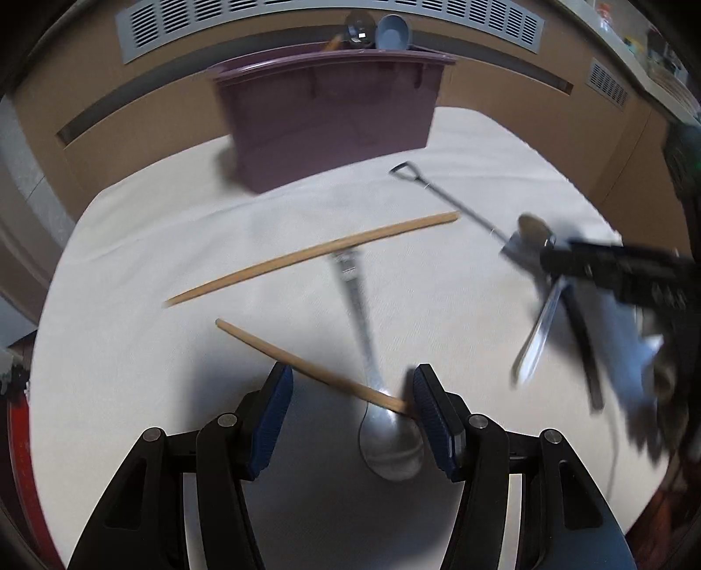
Where along the depth axis is the spot at pixel 165,216, counting from the camera?
=> That's 18.3 centimetres.
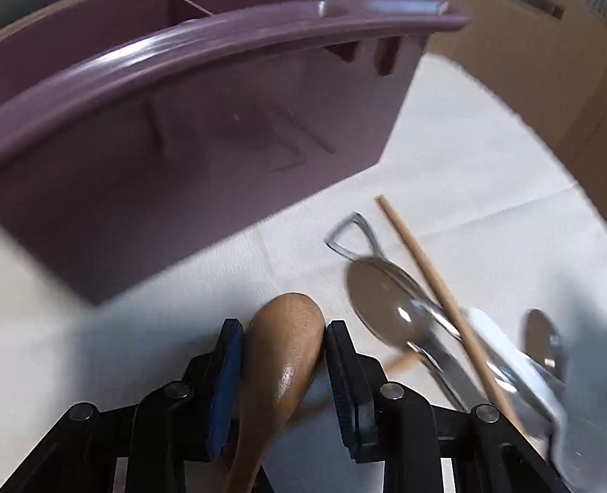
Where along the depth axis is the spot at pixel 27,251, counting from the camera?
=> That's 7.4 centimetres.
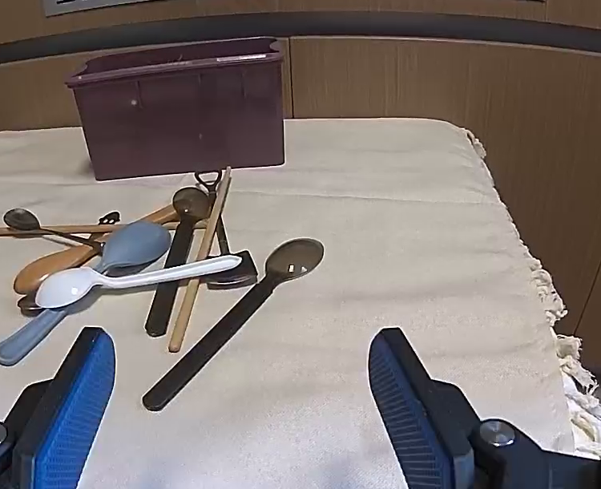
Where along the depth axis is the spot at pixel 281,326, counting from the camera?
=> That's 26.8 centimetres.
